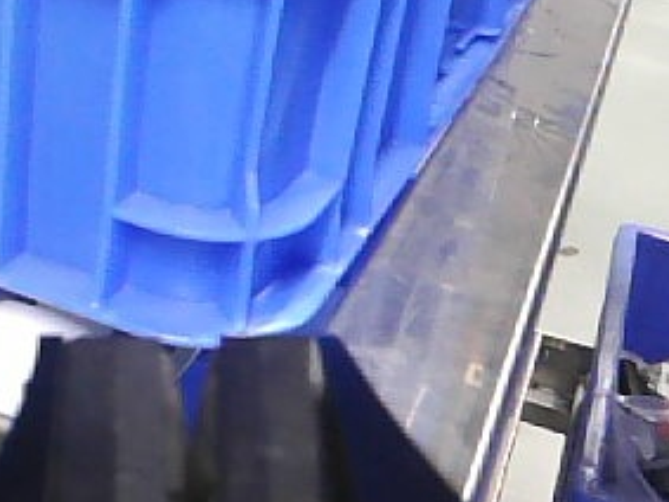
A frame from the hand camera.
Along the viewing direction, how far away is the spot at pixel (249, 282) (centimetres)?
24.9
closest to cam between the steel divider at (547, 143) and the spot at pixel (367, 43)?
spot at pixel (367, 43)
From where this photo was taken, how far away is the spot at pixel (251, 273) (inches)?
9.9
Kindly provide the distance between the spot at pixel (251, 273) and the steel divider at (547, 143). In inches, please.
5.6
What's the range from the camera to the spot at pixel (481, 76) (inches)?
16.1
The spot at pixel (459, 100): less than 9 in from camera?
no
